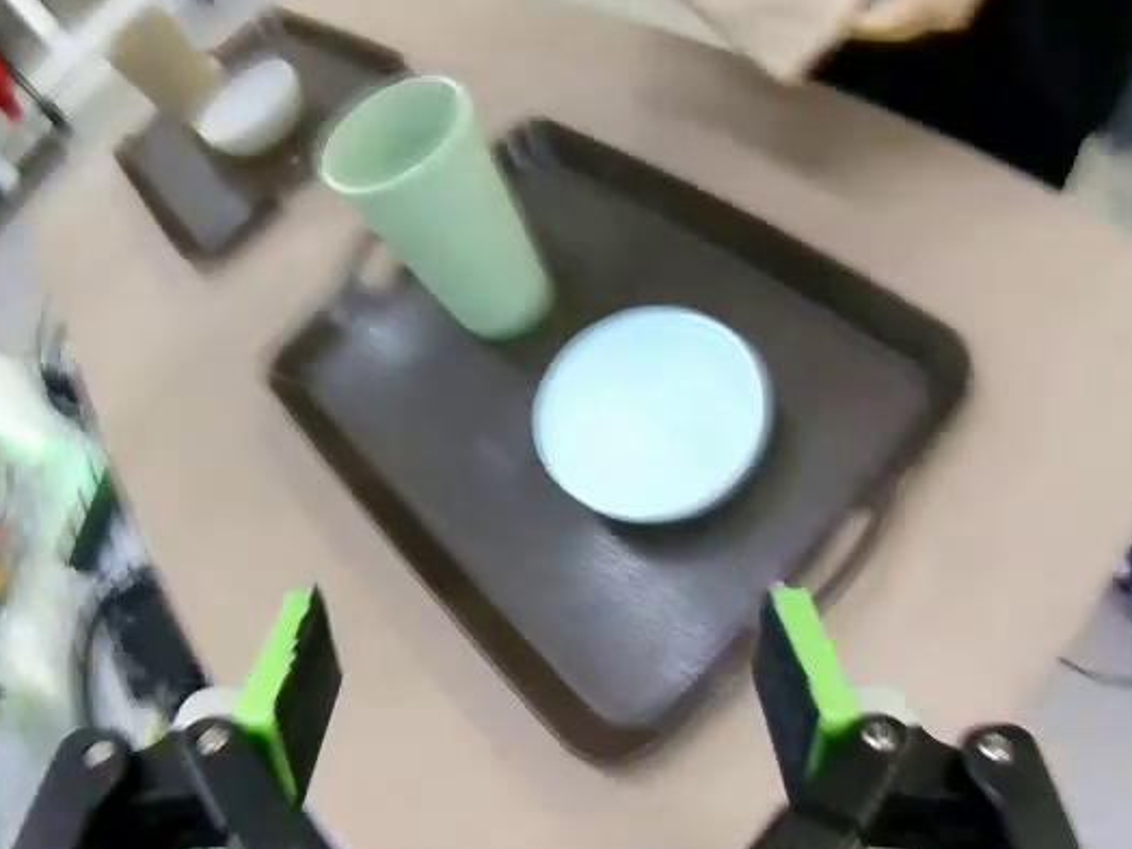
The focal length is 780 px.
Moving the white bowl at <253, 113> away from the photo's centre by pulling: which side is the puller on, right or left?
left
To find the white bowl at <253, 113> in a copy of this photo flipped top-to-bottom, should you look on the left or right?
left
